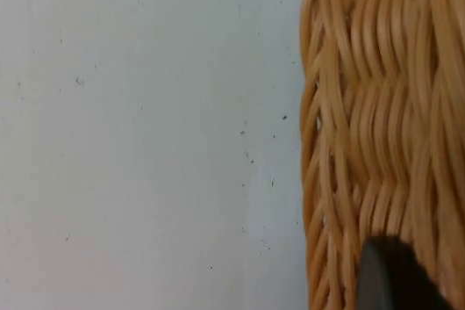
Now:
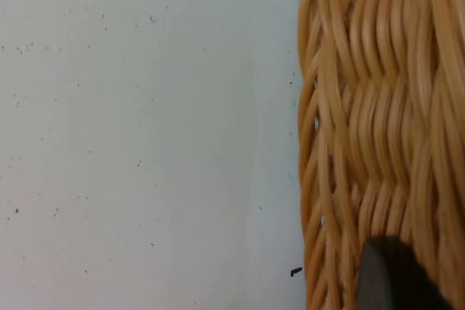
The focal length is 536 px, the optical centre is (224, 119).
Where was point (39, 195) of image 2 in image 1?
out of view
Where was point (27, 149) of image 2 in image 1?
out of view
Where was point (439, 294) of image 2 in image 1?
on the gripper
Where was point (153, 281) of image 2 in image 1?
out of view
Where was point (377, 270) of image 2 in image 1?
on the gripper
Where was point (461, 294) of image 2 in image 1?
on the gripper
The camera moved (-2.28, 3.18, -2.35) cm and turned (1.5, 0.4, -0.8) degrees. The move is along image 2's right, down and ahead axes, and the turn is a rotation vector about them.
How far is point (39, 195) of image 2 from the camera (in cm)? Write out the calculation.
Match in image 1: out of view, so can't triangulate
Depth by eye ≈ 21.8 cm
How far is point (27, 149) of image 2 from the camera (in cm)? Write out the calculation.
Match in image 1: out of view, so can't triangulate
Depth by eye ≈ 21.5 cm
